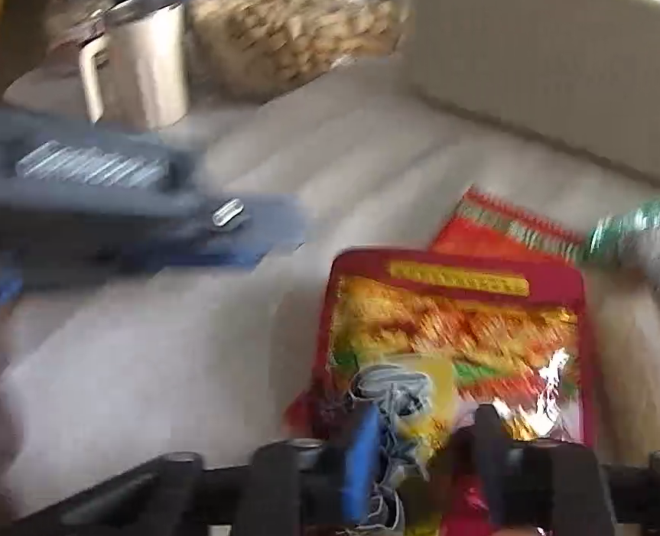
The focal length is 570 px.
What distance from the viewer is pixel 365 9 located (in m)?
0.575

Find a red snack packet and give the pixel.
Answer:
[453, 331]

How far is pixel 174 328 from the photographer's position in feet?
0.729

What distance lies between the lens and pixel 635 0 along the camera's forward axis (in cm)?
22.5

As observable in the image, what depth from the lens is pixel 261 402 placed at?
0.642ft

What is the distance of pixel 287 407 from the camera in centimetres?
19.4

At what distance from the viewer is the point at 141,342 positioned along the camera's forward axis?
217 millimetres

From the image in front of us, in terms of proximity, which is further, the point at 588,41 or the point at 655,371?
the point at 588,41

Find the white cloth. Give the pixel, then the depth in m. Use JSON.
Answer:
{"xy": [148, 376], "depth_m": 0.206}

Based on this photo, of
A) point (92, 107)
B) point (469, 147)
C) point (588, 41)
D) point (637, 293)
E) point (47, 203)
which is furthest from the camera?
point (92, 107)

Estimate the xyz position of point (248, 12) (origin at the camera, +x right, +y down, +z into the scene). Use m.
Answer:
(-0.094, -0.267, 0.552)

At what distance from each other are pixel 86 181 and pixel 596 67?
0.825 feet

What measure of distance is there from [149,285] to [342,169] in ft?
0.376

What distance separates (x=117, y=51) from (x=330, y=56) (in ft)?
0.749

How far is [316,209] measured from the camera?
267mm

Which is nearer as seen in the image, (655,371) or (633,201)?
(655,371)

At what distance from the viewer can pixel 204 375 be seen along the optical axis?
0.205 m

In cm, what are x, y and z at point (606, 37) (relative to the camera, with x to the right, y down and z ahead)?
(13.6, -11.9, 24.5)

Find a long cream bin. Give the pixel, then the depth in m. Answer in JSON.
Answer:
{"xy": [590, 95], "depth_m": 0.270}

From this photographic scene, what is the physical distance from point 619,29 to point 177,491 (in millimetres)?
276

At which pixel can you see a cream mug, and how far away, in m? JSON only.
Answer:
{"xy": [140, 63], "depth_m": 0.545}
